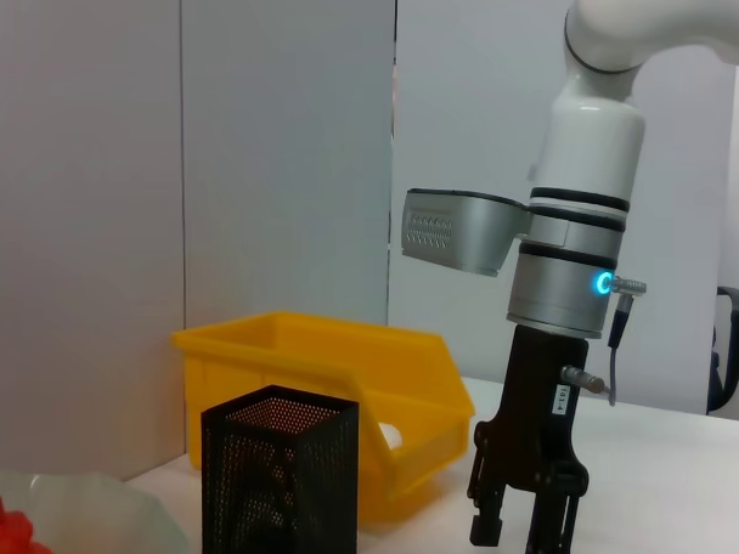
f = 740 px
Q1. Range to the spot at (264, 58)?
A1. about 71.7 centimetres

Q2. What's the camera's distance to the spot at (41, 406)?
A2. about 52.7 centimetres

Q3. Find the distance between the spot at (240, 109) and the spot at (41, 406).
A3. about 31.8 centimetres

